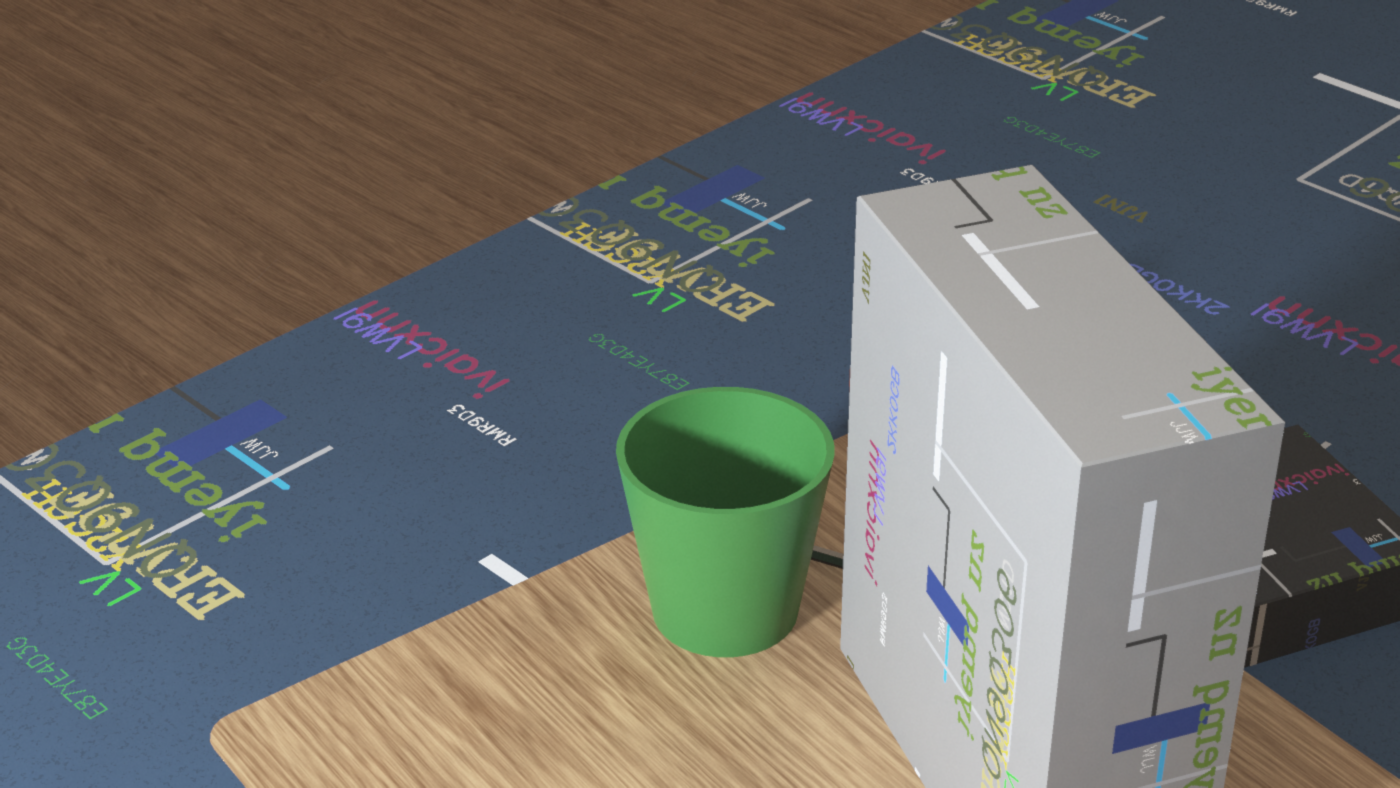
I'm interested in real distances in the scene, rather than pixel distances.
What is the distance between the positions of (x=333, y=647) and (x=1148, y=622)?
0.332 m

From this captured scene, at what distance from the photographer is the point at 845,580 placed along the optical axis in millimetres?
834

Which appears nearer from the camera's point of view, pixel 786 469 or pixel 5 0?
pixel 786 469

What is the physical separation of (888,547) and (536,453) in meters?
0.225

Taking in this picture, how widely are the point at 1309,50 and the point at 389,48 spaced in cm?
173.6

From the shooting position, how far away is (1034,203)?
74.1 centimetres

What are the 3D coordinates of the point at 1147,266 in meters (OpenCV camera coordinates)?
(0.212, -0.060, 1.084)

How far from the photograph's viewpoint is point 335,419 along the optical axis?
98.3 centimetres

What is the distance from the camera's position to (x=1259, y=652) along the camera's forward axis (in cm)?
84.4

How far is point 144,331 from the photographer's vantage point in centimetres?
230.1

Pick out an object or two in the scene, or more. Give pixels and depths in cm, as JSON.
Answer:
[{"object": "cup", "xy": [725, 554], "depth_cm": 81.4}]

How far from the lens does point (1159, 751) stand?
27.50 inches

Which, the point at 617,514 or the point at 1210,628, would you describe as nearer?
the point at 1210,628

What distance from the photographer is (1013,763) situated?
2.335 ft

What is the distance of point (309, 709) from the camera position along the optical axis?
83.1 centimetres

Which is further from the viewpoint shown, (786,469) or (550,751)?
(786,469)

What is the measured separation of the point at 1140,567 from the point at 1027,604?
4.0 centimetres

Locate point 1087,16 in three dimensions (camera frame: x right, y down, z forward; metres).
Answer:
(0.222, -0.216, 1.313)
